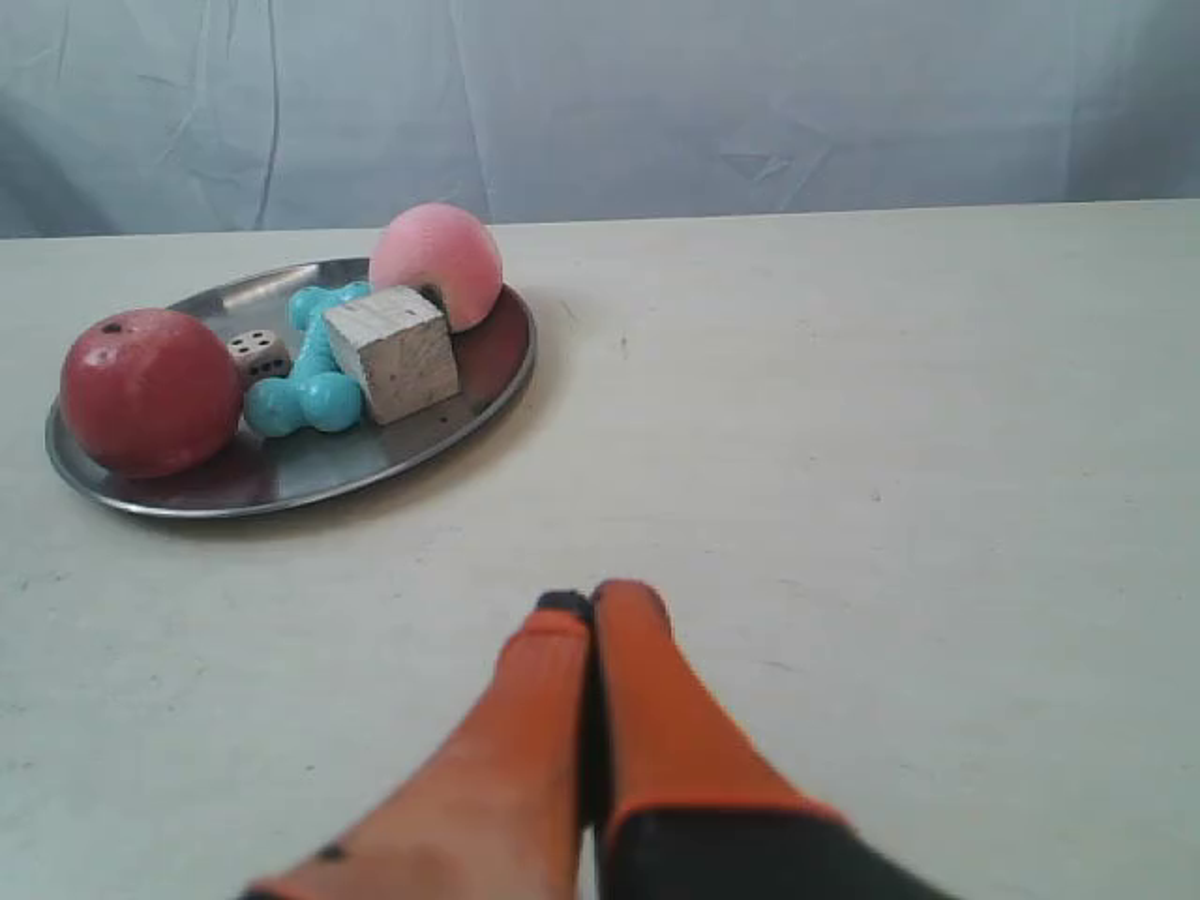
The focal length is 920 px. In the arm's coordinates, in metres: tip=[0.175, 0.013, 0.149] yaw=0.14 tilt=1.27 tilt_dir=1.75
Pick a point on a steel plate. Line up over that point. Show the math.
Steel plate: at (471, 385)
Spot straight below the gripper: below the picture
Offset right in the picture: about -0.088 m
Offset up in the picture: about 0.339 m
Picture right, in the arm's axes = (cos(yaw), sin(yaw)) = (cos(0.14), sin(0.14)) = (0.990, 0.140)
Picture up, in the arm's axes = (-sin(yaw), cos(yaw)) = (-0.140, 0.990)
Move = offset right * picture right + offset up * picture up = -0.088 * (0.990, 0.140) + 0.339 * (-0.140, 0.990) = (-0.135, 0.323) m
Target = tip + move = (0.175, 0.013) + (-0.135, 0.323) = (0.040, 0.336) m
Length of the move = sqrt((-0.135)^2 + 0.323^2) = 0.350 m
Lined up already (within 0.02 m)? 0.350 >= 0.02, so no
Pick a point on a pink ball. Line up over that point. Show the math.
Pink ball: at (435, 263)
Spot straight below the gripper: below the picture
Offset right in the picture: about -0.105 m
Offset up in the picture: about 0.393 m
Picture right, in the arm's axes = (cos(yaw), sin(yaw)) = (cos(0.14), sin(0.14)) = (0.990, 0.140)
Picture up, in the arm's axes = (-sin(yaw), cos(yaw)) = (-0.140, 0.990)
Move = offset right * picture right + offset up * picture up = -0.105 * (0.990, 0.140) + 0.393 * (-0.140, 0.990) = (-0.159, 0.374) m
Target = tip + move = (0.175, 0.013) + (-0.159, 0.374) = (0.016, 0.387) m
Length of the move = sqrt((-0.159)^2 + 0.374^2) = 0.406 m
Lined up already (within 0.02 m)? 0.406 >= 0.02, so no
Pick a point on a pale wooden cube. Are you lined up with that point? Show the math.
Pale wooden cube: at (390, 349)
Spot straight below the gripper: below the picture
Offset right in the picture: about -0.119 m
Offset up in the picture: about 0.316 m
Picture right, in the arm's axes = (cos(yaw), sin(yaw)) = (cos(0.14), sin(0.14)) = (0.990, 0.140)
Picture up, in the arm's axes = (-sin(yaw), cos(yaw)) = (-0.140, 0.990)
Move = offset right * picture right + offset up * picture up = -0.119 * (0.990, 0.140) + 0.316 * (-0.140, 0.990) = (-0.162, 0.296) m
Target = tip + move = (0.175, 0.013) + (-0.162, 0.296) = (0.013, 0.309) m
Length of the move = sqrt((-0.162)^2 + 0.296^2) = 0.337 m
Lined up (within 0.02 m)? 0.337 >= 0.02, so no
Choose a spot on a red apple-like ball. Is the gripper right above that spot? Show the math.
Red apple-like ball: at (149, 389)
Spot straight below the gripper: below the picture
Offset right in the picture: about -0.220 m
Offset up in the picture: about 0.272 m
Picture right, in the arm's axes = (cos(yaw), sin(yaw)) = (cos(0.14), sin(0.14)) = (0.990, 0.140)
Picture up, in the arm's axes = (-sin(yaw), cos(yaw)) = (-0.140, 0.990)
Move = offset right * picture right + offset up * picture up = -0.220 * (0.990, 0.140) + 0.272 * (-0.140, 0.990) = (-0.256, 0.238) m
Target = tip + move = (0.175, 0.013) + (-0.256, 0.238) = (-0.081, 0.251) m
Length of the move = sqrt((-0.256)^2 + 0.238^2) = 0.350 m
Lined up (within 0.02 m)? 0.350 >= 0.02, so no
